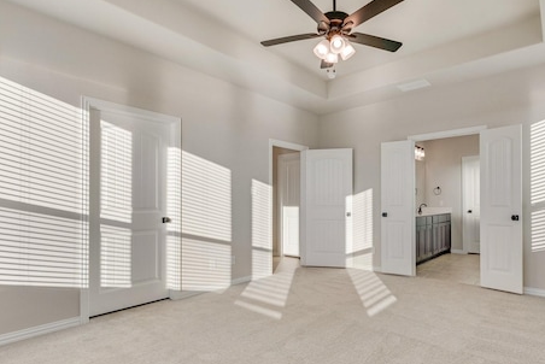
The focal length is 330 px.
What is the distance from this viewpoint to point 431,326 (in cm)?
277

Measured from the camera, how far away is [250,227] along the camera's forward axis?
15.9 ft

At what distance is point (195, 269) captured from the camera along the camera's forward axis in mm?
4186

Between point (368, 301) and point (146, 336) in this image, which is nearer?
point (146, 336)

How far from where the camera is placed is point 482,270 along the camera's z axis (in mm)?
3980

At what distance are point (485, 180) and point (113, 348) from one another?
4428 mm

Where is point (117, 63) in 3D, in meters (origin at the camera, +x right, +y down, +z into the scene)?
(-1.56, -1.21, 3.70)

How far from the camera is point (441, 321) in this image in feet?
9.43

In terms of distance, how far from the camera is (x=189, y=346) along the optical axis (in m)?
2.60

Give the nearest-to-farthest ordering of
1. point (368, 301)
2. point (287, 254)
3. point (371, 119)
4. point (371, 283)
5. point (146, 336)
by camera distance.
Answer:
point (146, 336) < point (368, 301) < point (371, 283) < point (371, 119) < point (287, 254)

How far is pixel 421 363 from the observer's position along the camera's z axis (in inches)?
82.9

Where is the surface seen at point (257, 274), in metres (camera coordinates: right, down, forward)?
(-0.20, 1.38, 4.88)

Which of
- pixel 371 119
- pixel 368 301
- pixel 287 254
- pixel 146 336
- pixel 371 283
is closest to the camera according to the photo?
pixel 146 336

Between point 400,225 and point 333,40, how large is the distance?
125 inches

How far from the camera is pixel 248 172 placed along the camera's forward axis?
4.90m

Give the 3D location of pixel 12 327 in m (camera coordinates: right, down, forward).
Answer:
(-2.12, 1.21, 2.90)

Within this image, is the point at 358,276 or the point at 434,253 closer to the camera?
the point at 358,276

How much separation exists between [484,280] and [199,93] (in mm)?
4370

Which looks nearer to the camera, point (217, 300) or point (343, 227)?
point (217, 300)

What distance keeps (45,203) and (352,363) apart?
291cm

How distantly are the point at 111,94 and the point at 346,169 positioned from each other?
11.7 ft

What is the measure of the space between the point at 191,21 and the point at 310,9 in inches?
59.6

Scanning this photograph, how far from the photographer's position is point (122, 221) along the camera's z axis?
12.1ft
